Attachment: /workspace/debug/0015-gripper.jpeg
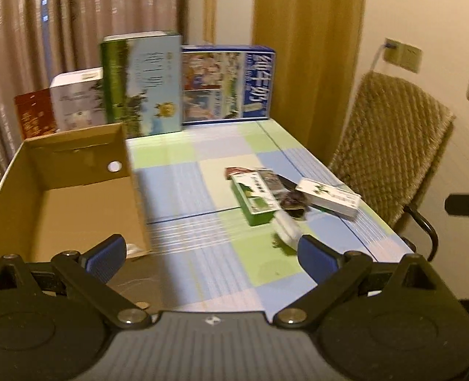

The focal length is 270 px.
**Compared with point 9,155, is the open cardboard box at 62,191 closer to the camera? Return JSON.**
{"estimate": true}

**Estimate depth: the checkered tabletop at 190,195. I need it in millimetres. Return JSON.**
{"estimate_mm": 540}

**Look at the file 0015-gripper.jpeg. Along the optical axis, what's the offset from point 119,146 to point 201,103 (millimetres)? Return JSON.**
{"estimate_mm": 246}

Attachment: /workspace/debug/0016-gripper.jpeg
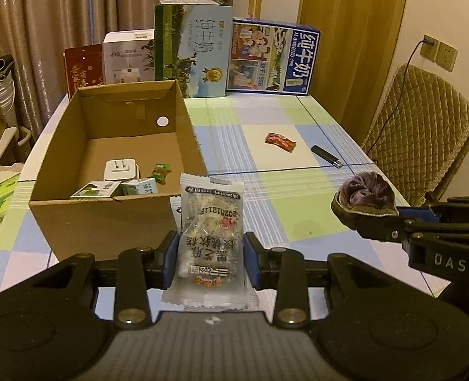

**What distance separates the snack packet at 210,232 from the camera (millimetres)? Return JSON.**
{"estimate_mm": 149}

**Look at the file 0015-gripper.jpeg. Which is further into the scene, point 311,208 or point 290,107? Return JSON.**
{"estimate": "point 290,107"}

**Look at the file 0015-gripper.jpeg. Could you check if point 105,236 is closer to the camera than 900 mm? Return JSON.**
{"estimate": true}

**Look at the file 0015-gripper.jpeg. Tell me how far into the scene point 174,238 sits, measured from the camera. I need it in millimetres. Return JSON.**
{"estimate_mm": 447}

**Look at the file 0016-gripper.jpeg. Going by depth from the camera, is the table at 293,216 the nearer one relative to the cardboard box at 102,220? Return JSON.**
{"estimate": false}

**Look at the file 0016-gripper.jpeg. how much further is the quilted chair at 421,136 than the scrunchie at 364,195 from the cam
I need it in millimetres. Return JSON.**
{"estimate_mm": 643}

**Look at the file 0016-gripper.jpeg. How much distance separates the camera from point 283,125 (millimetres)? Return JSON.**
{"estimate_mm": 690}

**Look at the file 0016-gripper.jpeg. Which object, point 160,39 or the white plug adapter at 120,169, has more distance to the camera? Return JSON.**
{"estimate": "point 160,39"}

